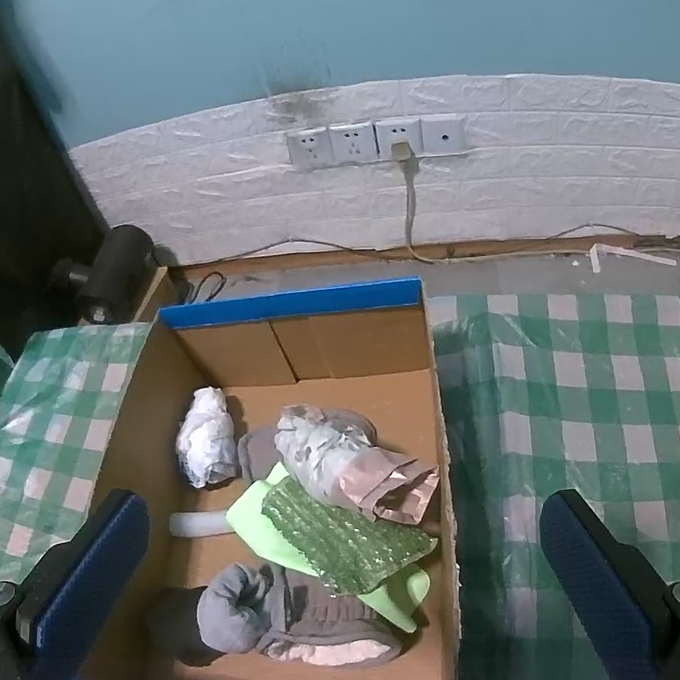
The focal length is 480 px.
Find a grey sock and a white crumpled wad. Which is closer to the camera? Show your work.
Grey sock: pixel (241, 613), depth ≈ 25.0 cm
White crumpled wad: pixel (207, 439), depth ≈ 37.4 cm
Compare the depths: 25.0 < 37.4
Closer: grey sock
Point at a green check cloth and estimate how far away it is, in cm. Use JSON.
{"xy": [657, 438], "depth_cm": 33.9}
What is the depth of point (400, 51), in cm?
68.7
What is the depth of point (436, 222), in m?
0.974
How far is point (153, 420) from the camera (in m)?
0.360
